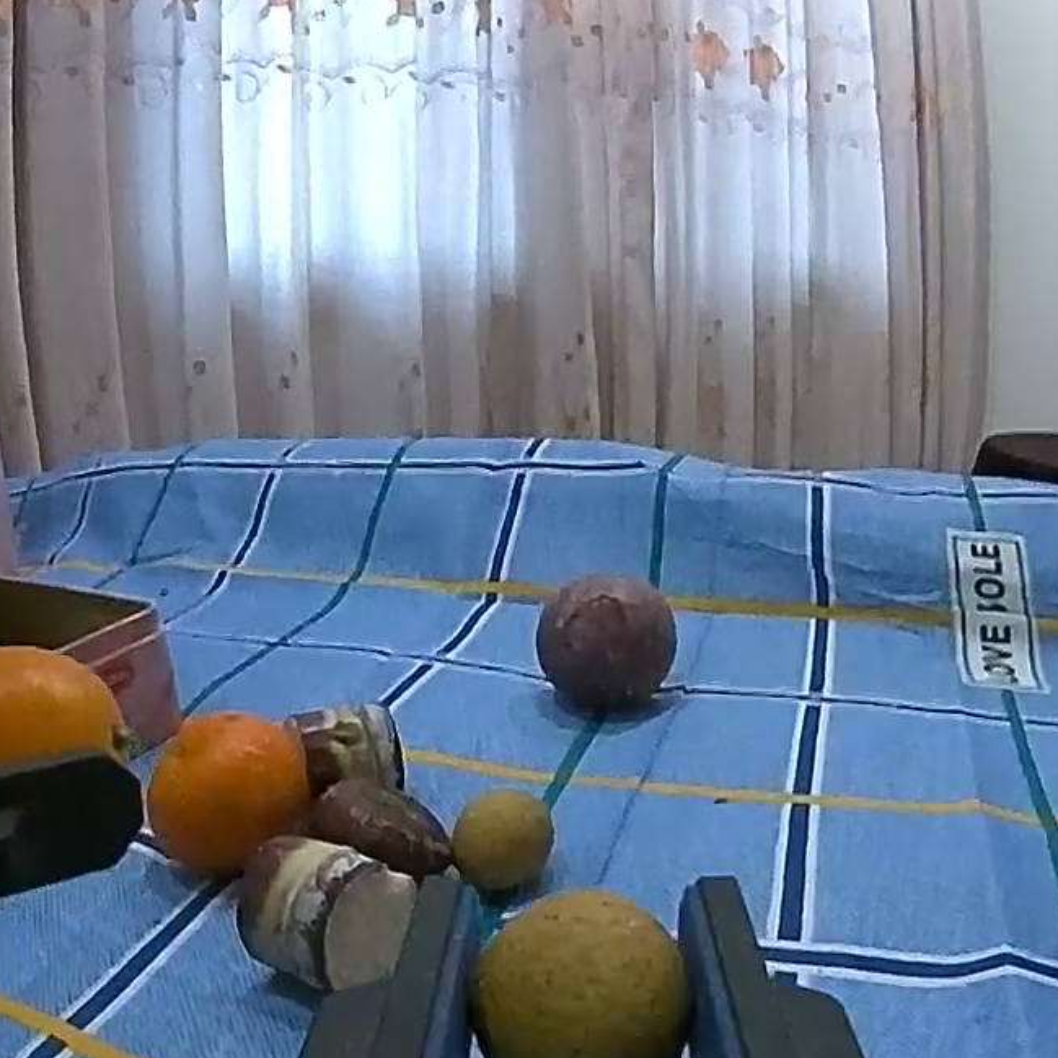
> How wide is the purple fruit located at (607, 633), so I know how far to open the claw? (in cm)
4.9 centimeters
> How wide does the hand have to open to take the small yellow-green fruit located at (507, 832)? (in cm)
2.6 centimeters
> Which is farther from the spot the photo was taken from, the large orange located at (227, 788) or the purple fruit located at (607, 633)?
the purple fruit
> depth check: the small yellow-green fruit located at (507, 832) vs the small yellow-brown round fruit located at (579, 1001), which is farther
the small yellow-green fruit
> what is distance between the purple fruit located at (607, 633) and the large orange located at (227, 788)
(in cm)
14.8 centimeters
